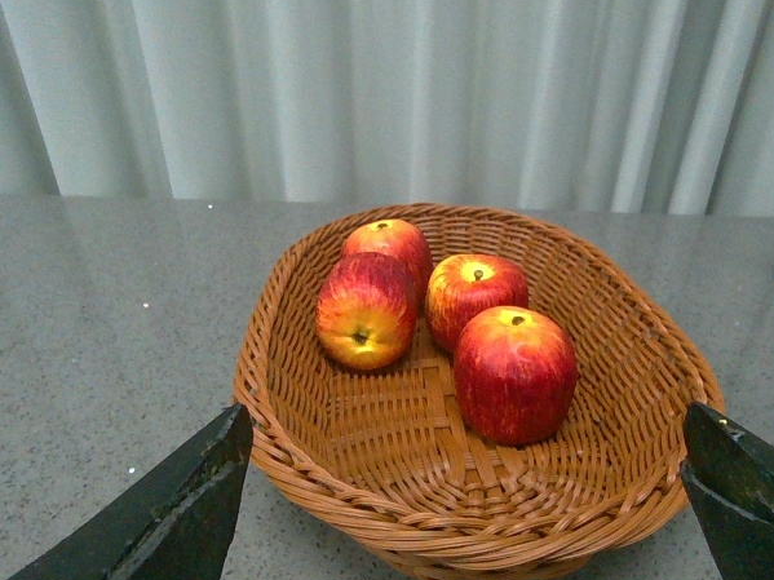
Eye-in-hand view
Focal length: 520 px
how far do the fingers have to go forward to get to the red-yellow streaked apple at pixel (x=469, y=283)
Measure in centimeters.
21.5 cm.

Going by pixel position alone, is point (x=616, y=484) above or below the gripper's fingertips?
Below.

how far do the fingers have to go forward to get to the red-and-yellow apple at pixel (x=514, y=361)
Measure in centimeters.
13.2 cm.

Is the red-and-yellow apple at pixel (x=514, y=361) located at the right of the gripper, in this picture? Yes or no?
Yes.

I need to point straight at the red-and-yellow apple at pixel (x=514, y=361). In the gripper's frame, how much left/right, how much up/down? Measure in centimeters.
4.2 cm right, then 8.5 cm down.

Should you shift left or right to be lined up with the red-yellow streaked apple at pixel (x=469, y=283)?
Right.

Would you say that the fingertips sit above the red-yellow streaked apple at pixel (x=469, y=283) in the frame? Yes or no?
No.

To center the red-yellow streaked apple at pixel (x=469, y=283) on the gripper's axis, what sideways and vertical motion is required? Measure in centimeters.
2.8 cm right, then 8.5 cm down.

